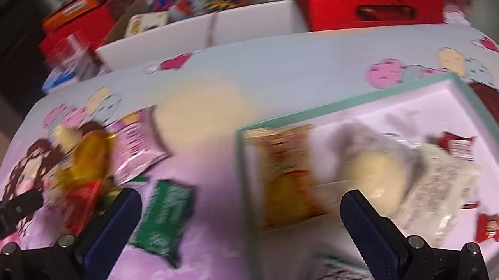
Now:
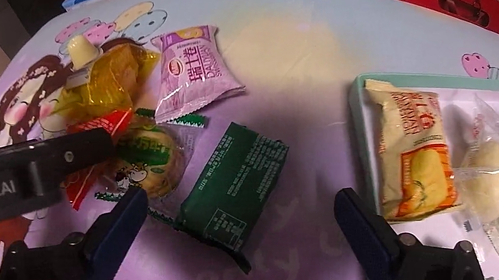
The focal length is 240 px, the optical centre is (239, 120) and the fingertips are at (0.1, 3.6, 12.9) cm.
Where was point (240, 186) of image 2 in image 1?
[162, 217]
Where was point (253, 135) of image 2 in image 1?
[169, 185]
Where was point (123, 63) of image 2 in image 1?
[93, 147]
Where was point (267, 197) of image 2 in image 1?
[181, 222]
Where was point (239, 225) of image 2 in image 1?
[166, 240]
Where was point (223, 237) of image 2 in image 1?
[157, 247]
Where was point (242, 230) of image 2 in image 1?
[167, 242]
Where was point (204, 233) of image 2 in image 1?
[146, 247]
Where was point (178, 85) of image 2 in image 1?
[127, 159]
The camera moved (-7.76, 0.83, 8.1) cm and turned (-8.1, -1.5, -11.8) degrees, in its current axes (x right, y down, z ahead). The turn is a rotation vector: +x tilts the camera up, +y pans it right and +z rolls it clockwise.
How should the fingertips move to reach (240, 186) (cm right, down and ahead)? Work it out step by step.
In image 1: (162, 217)
Lens distortion: too large to triangulate
Depth by eye ≈ 13.0 cm
Right of the camera = (x - centre x) · depth / focal length = (240 - 239) · 13.0 / 240 = 0.1 cm
Down from the camera = (y - centre y) · depth / focal length = (186 - 120) · 13.0 / 240 = 3.6 cm
Offset = (right, down, depth) - fingertips = (0.1, 3.6, 13.0) - (0.1, 3.6, 12.9) = (0.0, 0.0, 0.1) cm
Between the fingers? yes
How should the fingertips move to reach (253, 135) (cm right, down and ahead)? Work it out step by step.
In image 1: (169, 185)
Lens distortion: small
Without the rotation = (169, 185) rotated by (8.1, 1.5, 11.8) degrees = (169, 135)
Disparity in x = 169 - 253 = -84 px
Pixels from centre = 169 - 239 = -70 px
Depth = (focal length · move right - pixels from centre · move ahead) / disparity = (240 · (-7.76) - (-70) · 8.1) / (-84) = (-1862.4 - (-567)) / (-84) = -1295.4 / (-84) = 15.4 cm
Right of the camera = (x - centre x) · depth / focal length = (253 - 239) · 15.4 / 240 = 0.9 cm
Down from the camera = (y - centre y) · depth / focal length = (135 - 120) · 15.4 / 240 = 1.0 cm
Offset = (right, down, depth) - fingertips = (0.9, 1.0, 15.4) - (0.1, 3.6, 12.9) = (0.8, -2.6, 2.5) cm
Between the fingers? no
